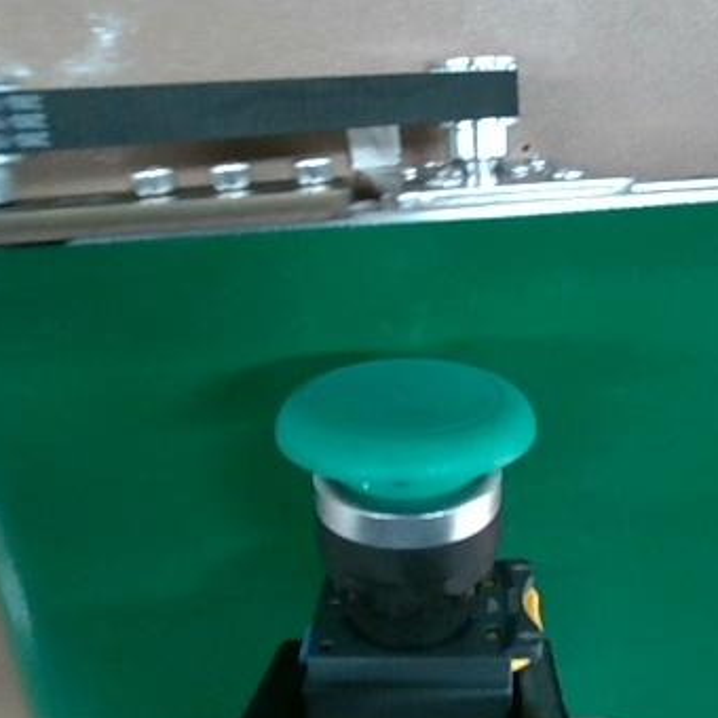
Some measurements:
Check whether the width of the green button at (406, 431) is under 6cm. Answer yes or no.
yes

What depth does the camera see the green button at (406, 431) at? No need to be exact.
about 5in

